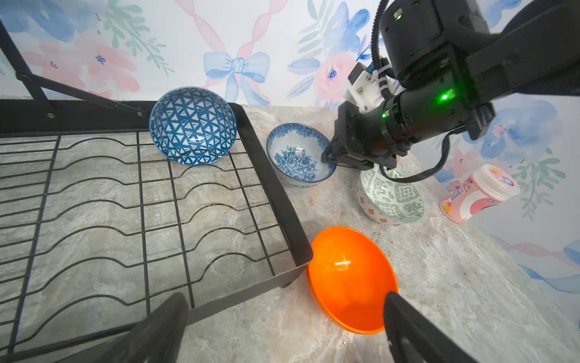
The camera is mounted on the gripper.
Projected onto the approach axis, the distance from the fingertips to the plain orange bowl at pixel (348, 276) comes to 131 mm.
The forward offset of the pale green bowl at pixel (395, 194) from the gripper's fingertips along the gripper's pointing direction is 281 mm.
The left/right displacement of the plain orange bowl at pixel (348, 276) relative to the tool tip is 87 mm right.
To bring the tool in line with the blue geometric bowl at pixel (192, 126), nudge it left.
According to the wrist camera, the blue geometric bowl at pixel (192, 126) sits relative to the claw's center line at 23 mm up.
Projected onto the approach axis, the distance from the fingertips to the blue geometric bowl at pixel (192, 126) comes to 272 mm.
Compared with the jaws, the pale green bowl at pixel (395, 194) is off to the right.
